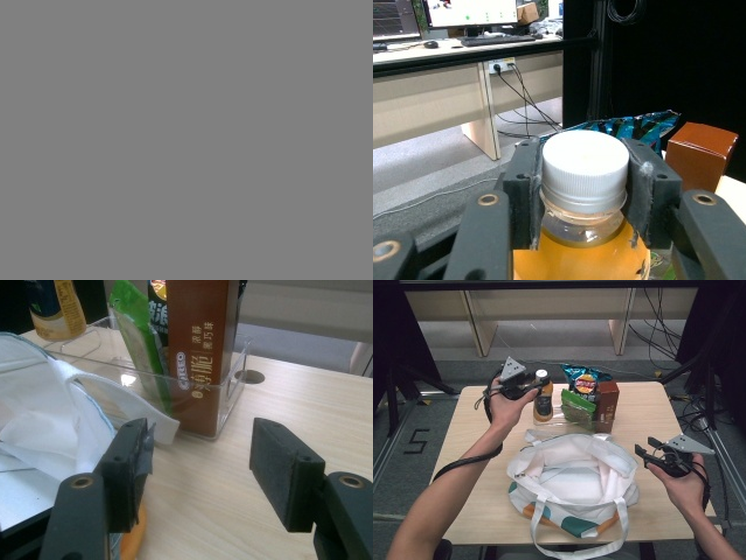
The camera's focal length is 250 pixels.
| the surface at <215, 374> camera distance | 9.8 inches |
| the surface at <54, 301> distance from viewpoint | 11.2 inches |
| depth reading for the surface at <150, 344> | 10.0 inches |
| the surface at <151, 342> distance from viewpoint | 10.0 inches |
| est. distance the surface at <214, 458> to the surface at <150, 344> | 5.5 inches |
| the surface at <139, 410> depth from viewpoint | 7.6 inches |
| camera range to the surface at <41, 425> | 11.4 inches |
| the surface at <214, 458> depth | 11.2 inches |
